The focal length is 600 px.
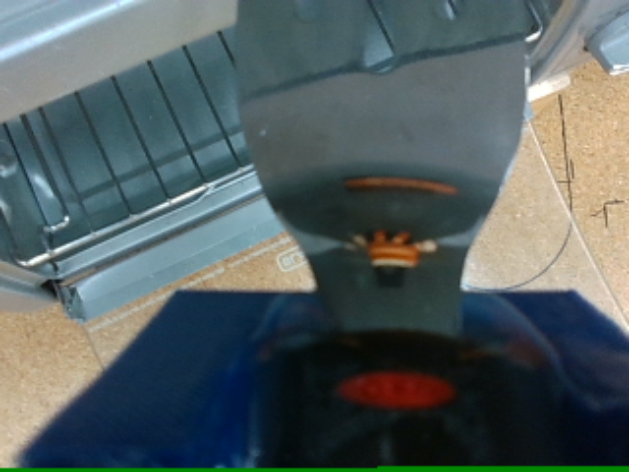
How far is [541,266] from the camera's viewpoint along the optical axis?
0.415m

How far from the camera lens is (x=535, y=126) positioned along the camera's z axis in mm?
428

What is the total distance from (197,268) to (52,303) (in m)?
0.078

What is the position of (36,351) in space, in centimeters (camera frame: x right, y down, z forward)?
(-18.7, 7.5, 39.3)

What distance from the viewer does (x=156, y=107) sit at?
0.924 feet

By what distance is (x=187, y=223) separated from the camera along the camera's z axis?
329mm

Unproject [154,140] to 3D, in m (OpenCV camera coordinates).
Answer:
(-0.079, -0.044, 0.280)

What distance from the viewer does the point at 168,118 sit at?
0.923 feet

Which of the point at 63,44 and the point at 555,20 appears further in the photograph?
the point at 555,20

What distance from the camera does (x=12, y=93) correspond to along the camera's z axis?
0.178m

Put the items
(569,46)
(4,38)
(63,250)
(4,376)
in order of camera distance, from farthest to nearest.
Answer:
(4,376)
(569,46)
(63,250)
(4,38)

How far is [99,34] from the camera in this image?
6.90 inches

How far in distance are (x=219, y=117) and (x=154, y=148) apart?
0.033 meters

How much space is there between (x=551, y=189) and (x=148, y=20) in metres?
0.324

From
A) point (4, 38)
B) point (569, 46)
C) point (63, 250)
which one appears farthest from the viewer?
point (569, 46)

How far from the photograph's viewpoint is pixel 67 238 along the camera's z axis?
10.85 inches

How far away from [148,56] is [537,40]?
0.207 metres

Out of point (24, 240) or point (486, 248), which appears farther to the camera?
point (486, 248)

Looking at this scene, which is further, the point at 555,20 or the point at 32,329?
the point at 32,329

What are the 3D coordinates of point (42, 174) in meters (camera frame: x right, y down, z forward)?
(-0.131, -0.028, 0.281)

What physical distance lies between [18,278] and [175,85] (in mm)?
116

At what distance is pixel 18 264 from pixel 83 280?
0.193ft

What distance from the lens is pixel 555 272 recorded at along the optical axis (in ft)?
1.360
